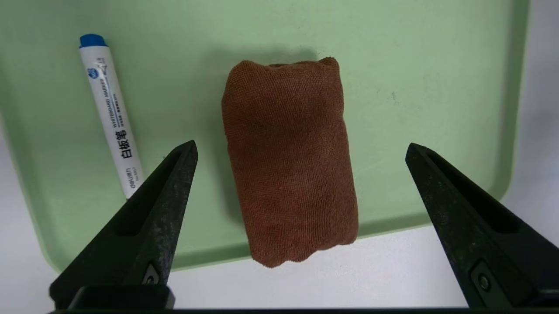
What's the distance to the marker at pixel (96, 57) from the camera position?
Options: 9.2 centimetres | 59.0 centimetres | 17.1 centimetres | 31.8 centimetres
17.1 centimetres
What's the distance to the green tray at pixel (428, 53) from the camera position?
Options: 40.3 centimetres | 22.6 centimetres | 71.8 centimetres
22.6 centimetres
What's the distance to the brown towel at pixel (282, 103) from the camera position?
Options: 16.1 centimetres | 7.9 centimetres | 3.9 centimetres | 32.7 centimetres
16.1 centimetres
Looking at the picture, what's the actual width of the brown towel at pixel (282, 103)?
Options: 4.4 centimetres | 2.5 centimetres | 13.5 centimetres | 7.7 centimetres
7.7 centimetres
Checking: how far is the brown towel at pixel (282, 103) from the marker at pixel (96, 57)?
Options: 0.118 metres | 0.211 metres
0.118 metres
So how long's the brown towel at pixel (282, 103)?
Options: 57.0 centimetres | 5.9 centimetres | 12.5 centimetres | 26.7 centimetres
12.5 centimetres
